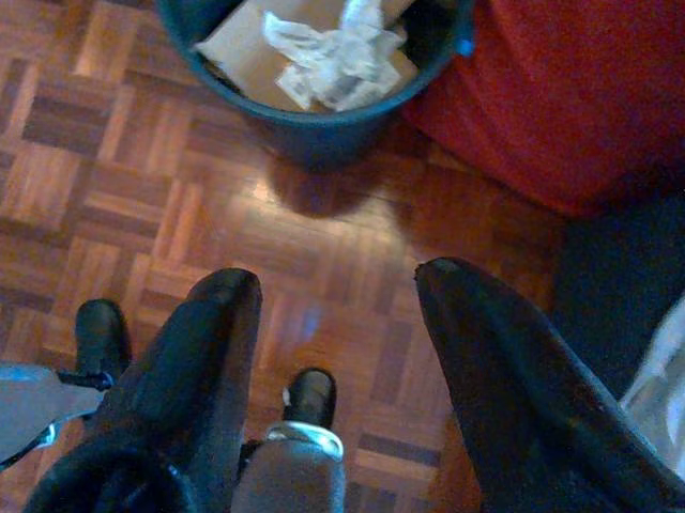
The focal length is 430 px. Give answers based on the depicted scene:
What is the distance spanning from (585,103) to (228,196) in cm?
47.9

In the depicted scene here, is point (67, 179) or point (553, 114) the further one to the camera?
point (67, 179)

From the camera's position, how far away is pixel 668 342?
1.393 ft

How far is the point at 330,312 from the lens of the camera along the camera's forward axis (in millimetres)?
643

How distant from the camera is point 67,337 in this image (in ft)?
2.118

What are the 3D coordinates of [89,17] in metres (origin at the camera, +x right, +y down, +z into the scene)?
(-0.390, -0.374, 0.683)

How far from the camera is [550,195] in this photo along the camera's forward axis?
58.6 cm

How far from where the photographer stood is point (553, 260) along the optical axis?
64.5cm

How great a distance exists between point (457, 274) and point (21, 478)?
0.790m

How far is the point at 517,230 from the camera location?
0.646 metres

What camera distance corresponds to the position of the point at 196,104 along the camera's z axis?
2.196ft

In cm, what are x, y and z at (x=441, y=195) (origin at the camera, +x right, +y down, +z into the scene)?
(15.8, -8.8, 65.0)

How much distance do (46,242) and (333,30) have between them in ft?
1.725

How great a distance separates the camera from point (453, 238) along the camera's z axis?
0.647 metres

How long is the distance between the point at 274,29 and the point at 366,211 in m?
0.274

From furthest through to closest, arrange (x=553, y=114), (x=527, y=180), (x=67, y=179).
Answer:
(x=67, y=179), (x=527, y=180), (x=553, y=114)

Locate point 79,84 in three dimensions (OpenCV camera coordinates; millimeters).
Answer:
(-402, -265, 677)

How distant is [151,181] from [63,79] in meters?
0.217

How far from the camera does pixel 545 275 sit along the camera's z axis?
2.115 ft

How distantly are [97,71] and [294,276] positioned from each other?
0.449 meters

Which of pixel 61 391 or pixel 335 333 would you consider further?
pixel 335 333

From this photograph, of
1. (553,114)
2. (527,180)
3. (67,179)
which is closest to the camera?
(553,114)

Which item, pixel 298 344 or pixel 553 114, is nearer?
pixel 553 114
